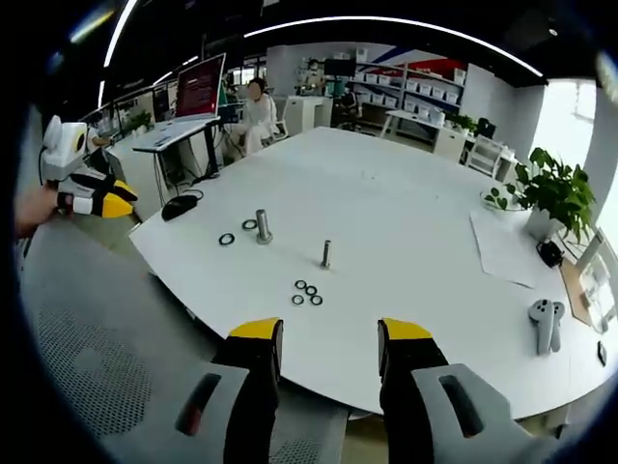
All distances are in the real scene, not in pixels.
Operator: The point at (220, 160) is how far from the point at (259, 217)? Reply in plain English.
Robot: Going straight from the point at (259, 217) to the point at (220, 160) covers 2508mm.
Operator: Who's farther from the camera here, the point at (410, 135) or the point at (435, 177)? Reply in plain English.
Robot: Out of the point at (410, 135) and the point at (435, 177), the one further from the camera is the point at (410, 135).
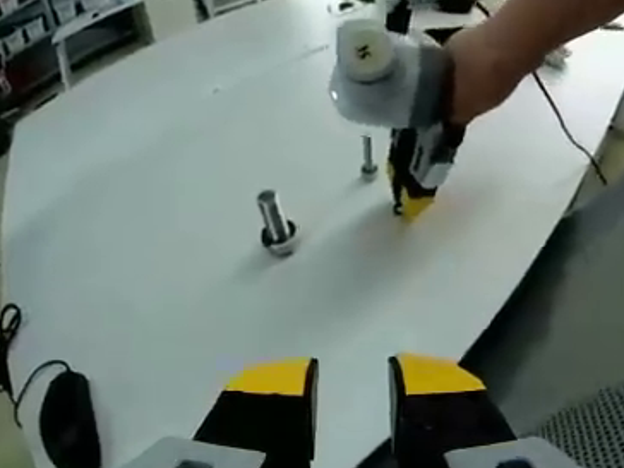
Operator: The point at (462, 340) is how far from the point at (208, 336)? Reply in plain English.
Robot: Going straight from the point at (208, 336) to the point at (462, 340) covers 220mm.
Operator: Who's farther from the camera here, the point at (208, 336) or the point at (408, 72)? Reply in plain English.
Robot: Out of the point at (208, 336) and the point at (408, 72), the one further from the camera is the point at (208, 336).
